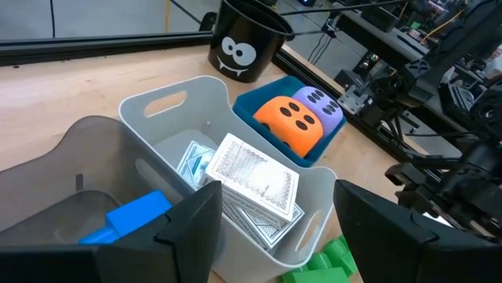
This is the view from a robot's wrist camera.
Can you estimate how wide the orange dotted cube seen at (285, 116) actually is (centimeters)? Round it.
about 8 cm

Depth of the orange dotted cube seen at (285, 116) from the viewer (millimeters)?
about 310 mm

